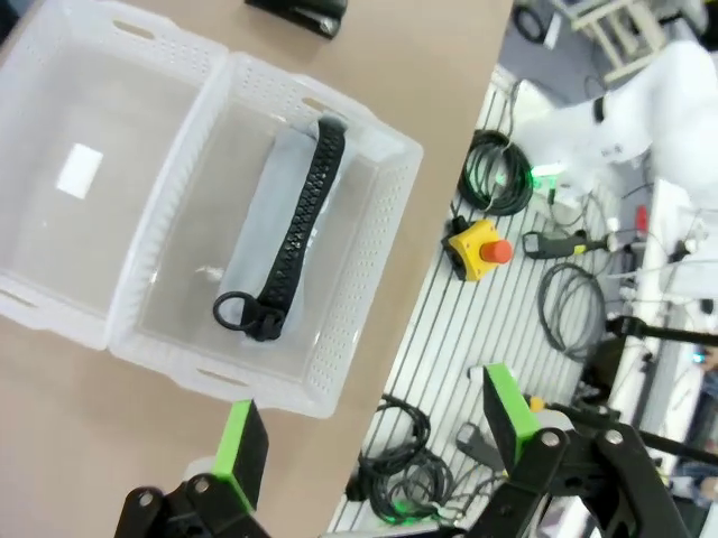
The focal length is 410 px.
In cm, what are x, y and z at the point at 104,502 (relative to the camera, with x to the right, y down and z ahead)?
(-28.7, 25.5, 34.0)

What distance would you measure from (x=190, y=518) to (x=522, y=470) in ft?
0.286

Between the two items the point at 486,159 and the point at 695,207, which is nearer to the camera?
the point at 486,159

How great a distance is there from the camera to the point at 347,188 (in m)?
0.448

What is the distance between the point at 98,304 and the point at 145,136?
0.575 ft

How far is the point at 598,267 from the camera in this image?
81.9cm

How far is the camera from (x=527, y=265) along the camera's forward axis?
0.734 meters

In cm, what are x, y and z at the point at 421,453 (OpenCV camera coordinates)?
(10.1, 29.9, 63.5)

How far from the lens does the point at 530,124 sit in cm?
65.8

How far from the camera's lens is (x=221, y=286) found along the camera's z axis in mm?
396

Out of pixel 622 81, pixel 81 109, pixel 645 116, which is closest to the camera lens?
pixel 81 109

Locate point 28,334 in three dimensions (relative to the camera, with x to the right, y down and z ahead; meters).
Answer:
(-0.339, 0.061, 0.313)

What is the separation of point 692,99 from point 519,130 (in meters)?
0.348

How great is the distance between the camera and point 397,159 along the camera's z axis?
16.84 inches

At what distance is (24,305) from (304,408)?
274 millimetres

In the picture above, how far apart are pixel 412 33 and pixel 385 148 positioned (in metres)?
0.204

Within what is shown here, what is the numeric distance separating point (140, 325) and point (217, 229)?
4.92 inches

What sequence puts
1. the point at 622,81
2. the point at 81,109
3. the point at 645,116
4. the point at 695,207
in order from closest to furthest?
the point at 81,109, the point at 645,116, the point at 695,207, the point at 622,81

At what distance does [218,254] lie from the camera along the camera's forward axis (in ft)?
1.294

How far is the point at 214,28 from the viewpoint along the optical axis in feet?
1.248

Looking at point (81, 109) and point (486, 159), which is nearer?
point (81, 109)

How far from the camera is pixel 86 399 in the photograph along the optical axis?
34.0cm
